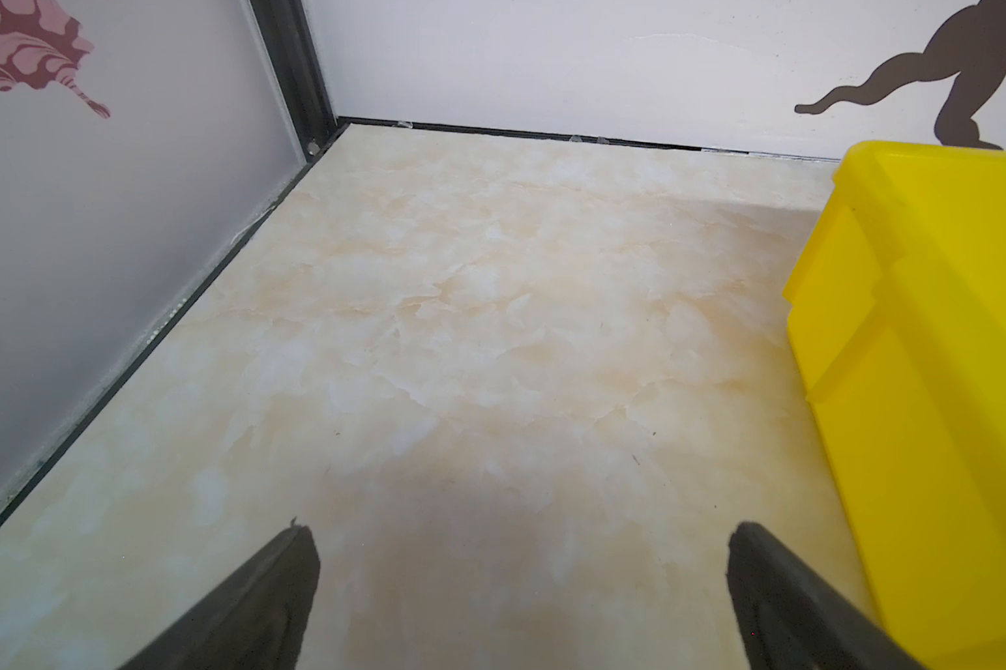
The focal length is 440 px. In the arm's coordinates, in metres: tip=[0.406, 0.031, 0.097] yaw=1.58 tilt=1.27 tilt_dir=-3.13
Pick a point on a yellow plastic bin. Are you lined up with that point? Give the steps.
Yellow plastic bin: pixel (960, 291)
Where the gripper would land if lowered straight down: (513, 652)
Gap right in the image ≈ 0.137 m
Gap up in the image ≈ 0.065 m
Image right, in the arm's axes = (cos(yaw), sin(yaw)) = (cos(1.58), sin(1.58)) = (-0.009, 1.000)
Image up, in the arm's axes = (-sin(yaw), cos(yaw)) = (-1.000, -0.009)
Move = gap right · image right + gap up · image up = 0.137 · (-0.009, 1.000) + 0.065 · (-1.000, -0.009) = (-0.066, 0.136) m
New position = tip + move = (0.406, 0.031) + (-0.066, 0.136) = (0.340, 0.167) m
Length of the move = √((-0.066)² + 0.136²) = 0.151 m
Lined up (within 0.02 m)? 0.151 ≥ 0.02, so no
